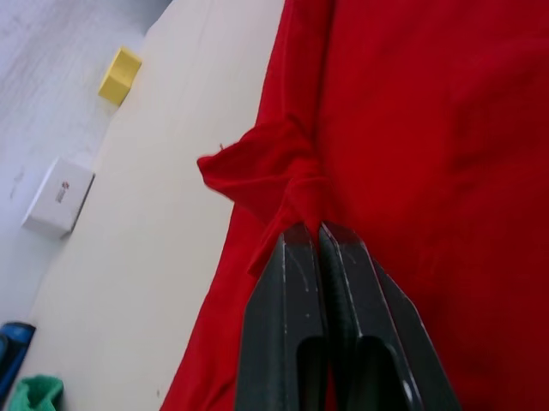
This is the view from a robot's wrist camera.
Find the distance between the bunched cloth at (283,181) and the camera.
~0.125 metres
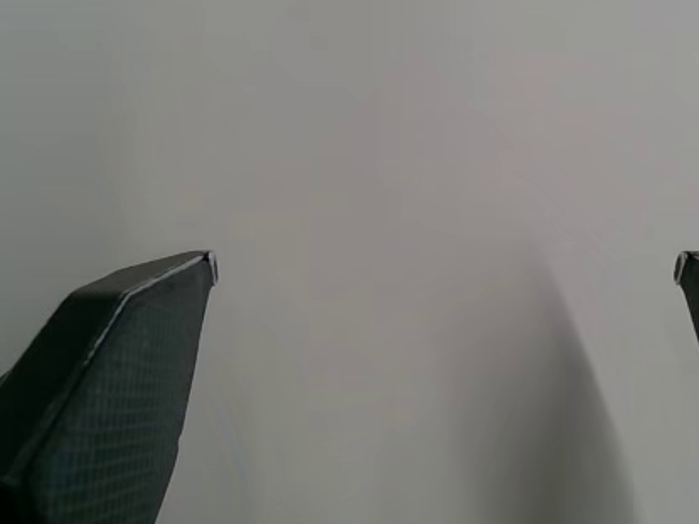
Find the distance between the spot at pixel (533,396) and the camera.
~0.111 metres
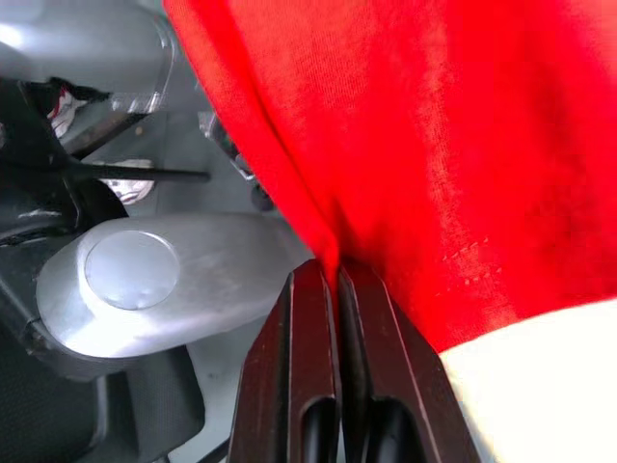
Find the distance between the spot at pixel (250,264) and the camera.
~0.285 metres
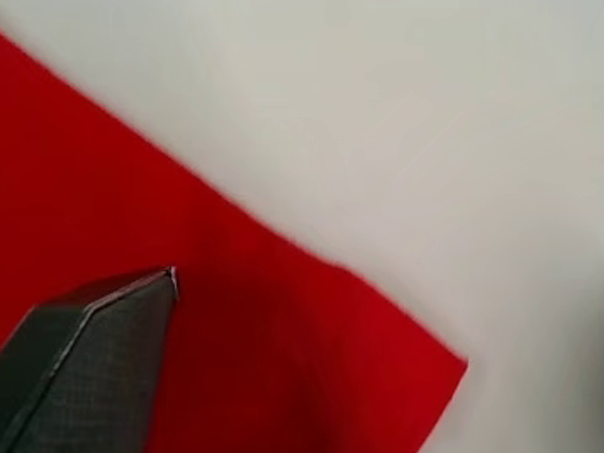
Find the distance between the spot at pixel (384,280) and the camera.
~0.107 metres
